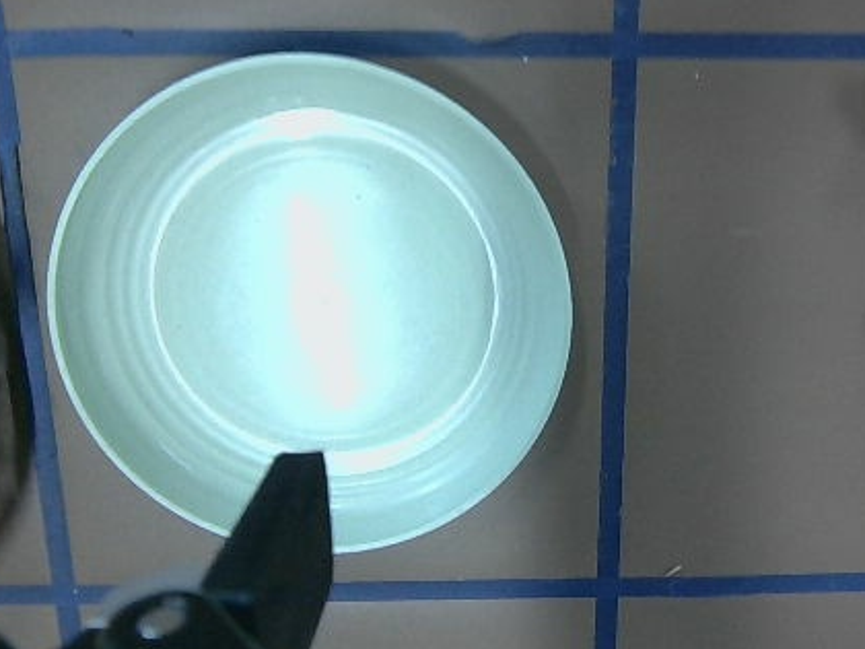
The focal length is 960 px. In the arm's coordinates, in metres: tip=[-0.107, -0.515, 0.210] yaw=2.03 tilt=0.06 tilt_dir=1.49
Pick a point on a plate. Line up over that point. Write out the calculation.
Plate: pixel (305, 258)
Spot straight below the gripper: (559, 197)
Offset right in the image ≈ -0.100 m
Offset up in the image ≈ -0.021 m
Image right, in the arm's axes = (cos(yaw), sin(yaw)) = (cos(2.03), sin(2.03)) = (-0.443, 0.896)
Image up, in the arm's axes = (-sin(yaw), cos(yaw)) = (-0.896, -0.443)
Move = offset right · image right + offset up · image up = -0.100 · (-0.443, 0.896) + (-0.021) · (-0.896, -0.443) = (0.063, -0.080) m
Goal = tip + move = (-0.107, -0.515) + (0.063, -0.080) = (-0.044, -0.595) m
Length of the move = √(0.063² + (-0.080)²) = 0.102 m
Already lined up (within 0.02 m)? 0.102 ≥ 0.02, so no
